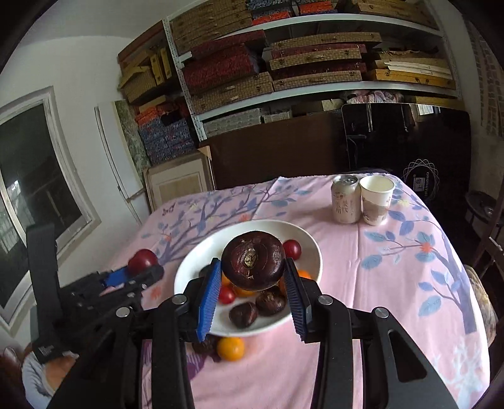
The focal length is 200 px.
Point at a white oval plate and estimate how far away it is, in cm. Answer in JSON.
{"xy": [212, 246], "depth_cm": 40.2}
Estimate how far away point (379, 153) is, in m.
0.86
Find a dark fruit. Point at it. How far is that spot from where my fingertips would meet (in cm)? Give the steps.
Where the fingertips would meet: pixel (254, 268), depth: about 12.9 cm
Dark fruit: pixel (254, 256), depth: about 11.9 cm
Forward = object depth - fingertip depth = 11.9 - 12.9 = -1.0 cm
Right of the fingertips: about 0.0 cm
Down from the fingertips: about -1.1 cm
Distance = sqrt(forward^2 + right^2 + down^2) = sqrt((-1.0)^2 + 0.0^2 + (-1.1)^2) = 1.5 cm
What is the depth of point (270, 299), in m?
0.25
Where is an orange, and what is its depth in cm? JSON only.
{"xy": [230, 348], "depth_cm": 19.8}
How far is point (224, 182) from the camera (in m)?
1.29
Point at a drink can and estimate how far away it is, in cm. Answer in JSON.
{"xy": [345, 189], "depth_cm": 34.1}
